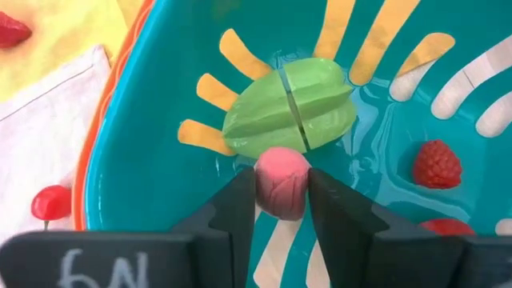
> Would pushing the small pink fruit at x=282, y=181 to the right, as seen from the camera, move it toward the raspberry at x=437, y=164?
yes
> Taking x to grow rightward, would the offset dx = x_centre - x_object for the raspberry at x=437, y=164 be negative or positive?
negative
